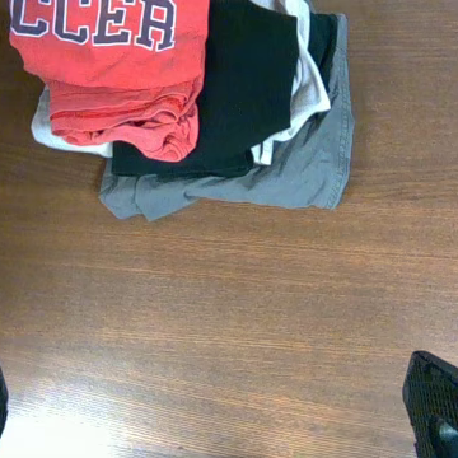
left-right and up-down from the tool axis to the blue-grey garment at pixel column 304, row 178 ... right 100 millimetres, then down 71 millimetres
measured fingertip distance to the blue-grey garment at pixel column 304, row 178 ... 364 millimetres
